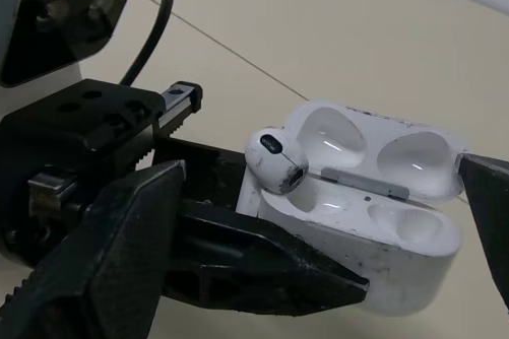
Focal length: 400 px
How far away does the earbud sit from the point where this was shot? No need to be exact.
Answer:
approx. 10 centimeters
